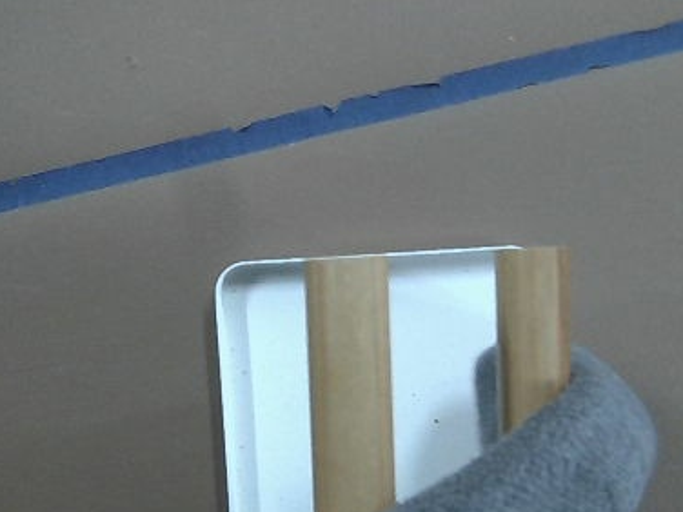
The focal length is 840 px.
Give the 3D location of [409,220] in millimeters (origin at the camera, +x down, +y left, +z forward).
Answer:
(-12, -23, 284)

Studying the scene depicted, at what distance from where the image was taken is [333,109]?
284 mm

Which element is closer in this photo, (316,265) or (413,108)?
(316,265)

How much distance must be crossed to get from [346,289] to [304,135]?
0.432ft

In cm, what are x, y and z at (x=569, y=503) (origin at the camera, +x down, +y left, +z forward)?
(4.5, -4.1, 15.1)

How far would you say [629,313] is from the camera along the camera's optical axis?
28.6cm

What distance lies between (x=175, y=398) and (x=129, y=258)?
4.9 centimetres

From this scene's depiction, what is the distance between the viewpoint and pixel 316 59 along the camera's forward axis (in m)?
0.28

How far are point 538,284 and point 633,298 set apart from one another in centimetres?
12.4

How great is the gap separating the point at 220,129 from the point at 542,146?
0.11 meters

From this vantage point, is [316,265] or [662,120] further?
[662,120]

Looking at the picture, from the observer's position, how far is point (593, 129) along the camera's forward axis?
286 mm

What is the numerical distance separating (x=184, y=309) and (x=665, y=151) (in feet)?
0.55

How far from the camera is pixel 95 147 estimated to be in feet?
0.92

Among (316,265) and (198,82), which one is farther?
(198,82)

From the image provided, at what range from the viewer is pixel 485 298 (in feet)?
0.93

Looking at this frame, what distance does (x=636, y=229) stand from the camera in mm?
286

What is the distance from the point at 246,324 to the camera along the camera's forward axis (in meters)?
0.28

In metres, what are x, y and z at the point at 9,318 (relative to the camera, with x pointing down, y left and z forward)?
(0.021, 0.111, 0.279)

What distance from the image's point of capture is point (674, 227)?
0.29 metres

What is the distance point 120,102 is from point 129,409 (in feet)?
0.34
